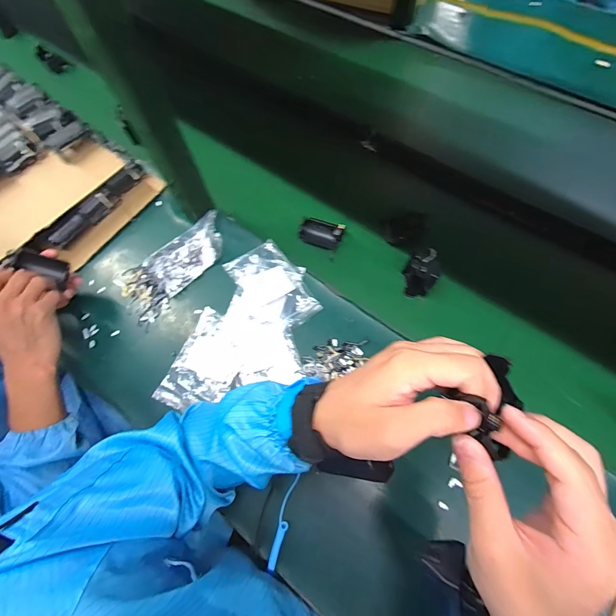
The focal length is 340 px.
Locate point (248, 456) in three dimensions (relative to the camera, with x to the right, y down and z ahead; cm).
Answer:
(-5.4, 13.6, 31.0)

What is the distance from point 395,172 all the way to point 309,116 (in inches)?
8.64

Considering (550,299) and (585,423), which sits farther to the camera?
(550,299)

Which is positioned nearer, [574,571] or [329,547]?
[574,571]

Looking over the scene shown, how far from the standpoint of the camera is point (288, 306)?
0.532 m

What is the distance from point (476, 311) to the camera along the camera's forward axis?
1.734 feet

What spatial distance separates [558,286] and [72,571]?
0.761 meters

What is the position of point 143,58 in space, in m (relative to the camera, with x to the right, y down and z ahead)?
(-0.185, -0.280, 0.382)

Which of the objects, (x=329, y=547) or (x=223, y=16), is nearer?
(x=329, y=547)

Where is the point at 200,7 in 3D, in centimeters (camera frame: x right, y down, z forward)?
(-16.2, -45.5, 51.4)

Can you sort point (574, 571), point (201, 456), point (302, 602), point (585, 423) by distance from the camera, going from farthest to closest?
point (585, 423) > point (302, 602) > point (201, 456) > point (574, 571)

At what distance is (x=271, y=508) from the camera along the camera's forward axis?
1.279ft

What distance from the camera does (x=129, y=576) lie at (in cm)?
24.6

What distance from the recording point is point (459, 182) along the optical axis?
69.7 cm

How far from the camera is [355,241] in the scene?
1.924 ft

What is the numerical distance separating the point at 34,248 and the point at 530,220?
87.4cm

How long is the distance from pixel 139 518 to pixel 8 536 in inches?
3.31

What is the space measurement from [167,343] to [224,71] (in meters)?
0.464

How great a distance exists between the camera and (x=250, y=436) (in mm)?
297

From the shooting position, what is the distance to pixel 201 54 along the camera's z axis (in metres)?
0.536

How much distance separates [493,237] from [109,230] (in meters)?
0.736

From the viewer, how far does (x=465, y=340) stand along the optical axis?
53.4cm

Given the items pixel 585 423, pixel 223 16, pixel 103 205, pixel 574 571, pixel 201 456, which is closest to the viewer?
pixel 574 571
